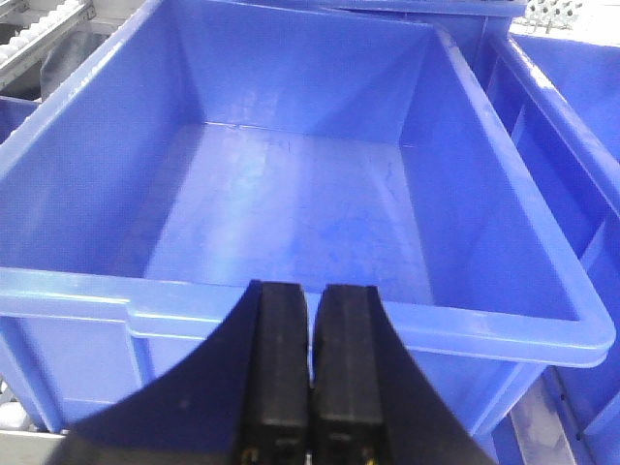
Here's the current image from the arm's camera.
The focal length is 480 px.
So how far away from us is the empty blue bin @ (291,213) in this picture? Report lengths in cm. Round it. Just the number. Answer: 55
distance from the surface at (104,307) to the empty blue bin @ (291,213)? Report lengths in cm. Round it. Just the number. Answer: 33
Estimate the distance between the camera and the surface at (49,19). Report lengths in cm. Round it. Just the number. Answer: 100
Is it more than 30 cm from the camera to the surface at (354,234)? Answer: Yep.
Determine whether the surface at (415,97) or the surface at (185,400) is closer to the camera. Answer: surface at (185,400)
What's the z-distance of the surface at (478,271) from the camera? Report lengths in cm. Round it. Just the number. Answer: 37
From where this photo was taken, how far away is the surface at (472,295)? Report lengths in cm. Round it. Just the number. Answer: 38
